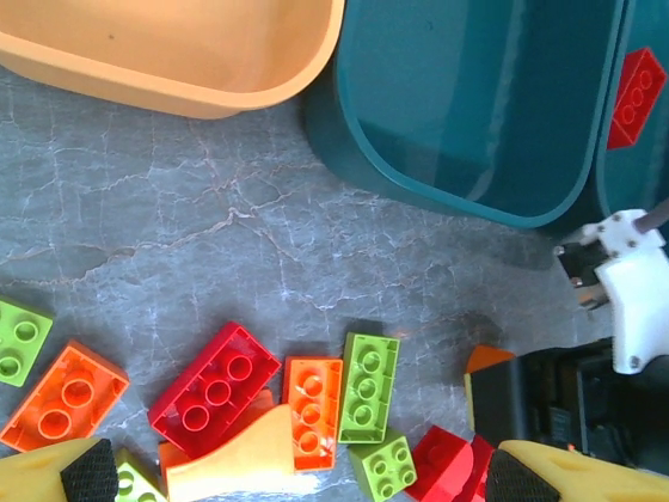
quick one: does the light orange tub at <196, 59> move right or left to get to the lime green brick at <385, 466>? right
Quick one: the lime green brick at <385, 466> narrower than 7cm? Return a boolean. true
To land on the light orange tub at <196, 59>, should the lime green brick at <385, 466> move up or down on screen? up
